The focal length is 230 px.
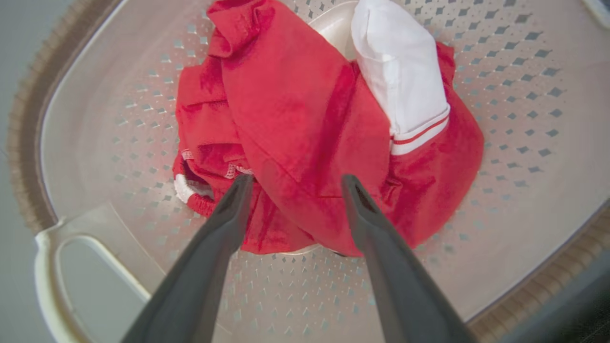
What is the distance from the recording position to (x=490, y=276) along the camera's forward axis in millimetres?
112

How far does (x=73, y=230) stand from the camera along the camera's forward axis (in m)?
0.116

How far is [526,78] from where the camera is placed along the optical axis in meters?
0.153

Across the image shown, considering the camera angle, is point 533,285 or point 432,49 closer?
point 533,285

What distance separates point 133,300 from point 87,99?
11.7 cm

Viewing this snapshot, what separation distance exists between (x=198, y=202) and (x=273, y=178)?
67mm

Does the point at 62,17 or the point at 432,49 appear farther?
the point at 432,49

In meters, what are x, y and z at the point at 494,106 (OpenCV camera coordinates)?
(0.151, -0.046, 0.181)

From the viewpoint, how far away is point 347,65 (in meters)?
0.173

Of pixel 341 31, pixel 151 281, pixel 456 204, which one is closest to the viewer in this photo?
pixel 151 281

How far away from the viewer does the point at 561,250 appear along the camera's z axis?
0.319 ft

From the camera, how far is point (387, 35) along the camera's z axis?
0.164m

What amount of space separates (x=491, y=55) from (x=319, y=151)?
151mm

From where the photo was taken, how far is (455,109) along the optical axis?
0.593 ft

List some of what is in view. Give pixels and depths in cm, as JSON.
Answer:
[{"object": "basket", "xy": [96, 143], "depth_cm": 14.0}, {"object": "red clothing", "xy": [296, 105], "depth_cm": 15.7}]

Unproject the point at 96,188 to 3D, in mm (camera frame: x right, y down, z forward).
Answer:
(-125, 15, 134)

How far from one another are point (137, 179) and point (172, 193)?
0.027 m

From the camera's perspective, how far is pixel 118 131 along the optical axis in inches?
6.11
